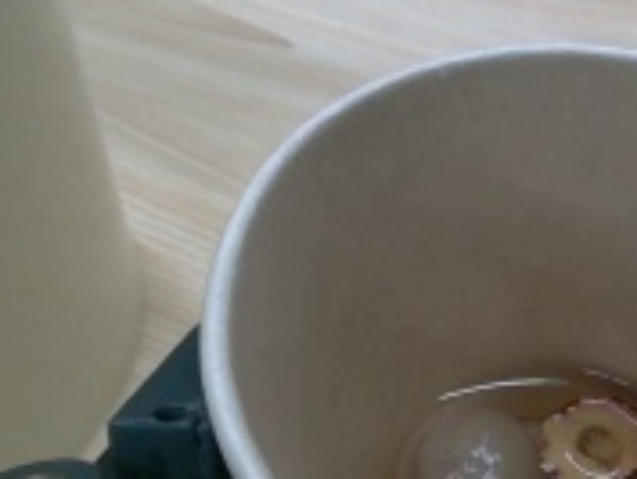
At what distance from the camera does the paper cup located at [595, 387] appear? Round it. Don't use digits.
Fourteen centimetres
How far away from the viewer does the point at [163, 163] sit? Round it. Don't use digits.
Twenty-five centimetres
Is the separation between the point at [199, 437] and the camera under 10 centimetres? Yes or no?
Yes
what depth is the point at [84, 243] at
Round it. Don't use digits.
Seventeen centimetres
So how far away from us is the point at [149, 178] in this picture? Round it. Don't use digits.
Twenty-four centimetres
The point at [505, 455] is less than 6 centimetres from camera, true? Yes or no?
No
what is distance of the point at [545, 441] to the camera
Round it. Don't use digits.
Fourteen centimetres
